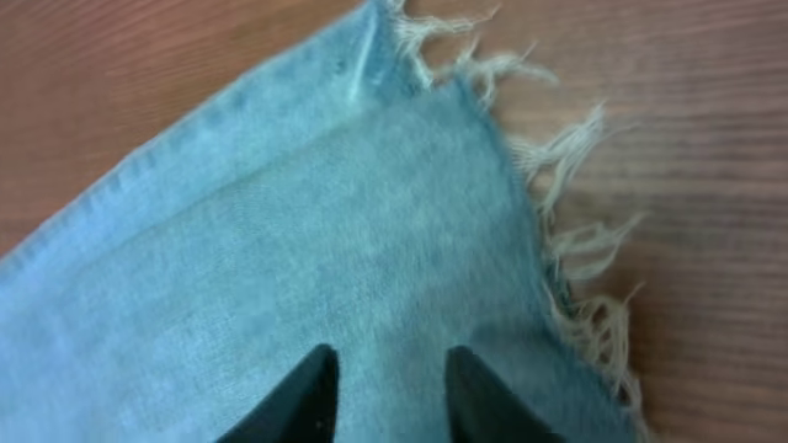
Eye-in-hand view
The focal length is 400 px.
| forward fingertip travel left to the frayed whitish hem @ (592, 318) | 0.8 inches |
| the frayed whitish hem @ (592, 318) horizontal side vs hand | Right |
